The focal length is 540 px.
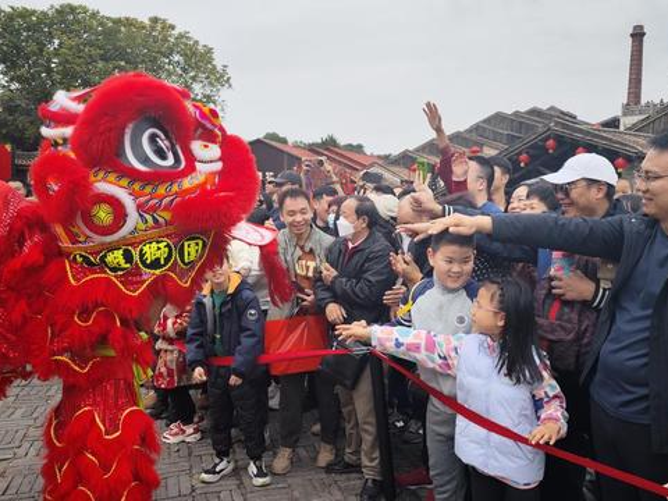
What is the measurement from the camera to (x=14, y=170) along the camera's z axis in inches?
933

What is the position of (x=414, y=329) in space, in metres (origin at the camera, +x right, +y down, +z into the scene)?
(0.44, 0.43, 2.93)

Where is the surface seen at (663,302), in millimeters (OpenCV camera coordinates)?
(1308, 208, 2054)

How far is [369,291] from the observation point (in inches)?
151

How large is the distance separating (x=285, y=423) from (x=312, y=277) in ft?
3.72

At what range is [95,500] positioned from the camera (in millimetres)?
2163

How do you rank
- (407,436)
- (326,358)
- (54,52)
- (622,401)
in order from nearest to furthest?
(622,401)
(326,358)
(407,436)
(54,52)

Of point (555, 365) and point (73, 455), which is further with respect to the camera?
point (555, 365)

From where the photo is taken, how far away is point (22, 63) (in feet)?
92.1

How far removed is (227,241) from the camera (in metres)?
2.55

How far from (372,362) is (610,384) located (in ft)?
4.78

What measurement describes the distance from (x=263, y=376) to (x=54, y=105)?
2.37 meters

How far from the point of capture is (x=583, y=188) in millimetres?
2992

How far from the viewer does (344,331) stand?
279 cm

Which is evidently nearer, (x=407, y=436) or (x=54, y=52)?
(x=407, y=436)

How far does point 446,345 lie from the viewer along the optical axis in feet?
8.97

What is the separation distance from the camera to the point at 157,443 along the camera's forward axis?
2340mm

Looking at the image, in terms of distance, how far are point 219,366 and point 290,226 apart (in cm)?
121

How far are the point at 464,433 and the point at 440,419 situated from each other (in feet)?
0.98

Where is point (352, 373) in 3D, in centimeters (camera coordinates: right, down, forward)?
(13, 86, 376)

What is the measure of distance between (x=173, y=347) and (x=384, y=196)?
8.81ft

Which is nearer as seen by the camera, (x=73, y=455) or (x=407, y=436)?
(x=73, y=455)

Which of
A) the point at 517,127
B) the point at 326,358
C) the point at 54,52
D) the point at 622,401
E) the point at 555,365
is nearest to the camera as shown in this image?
the point at 622,401
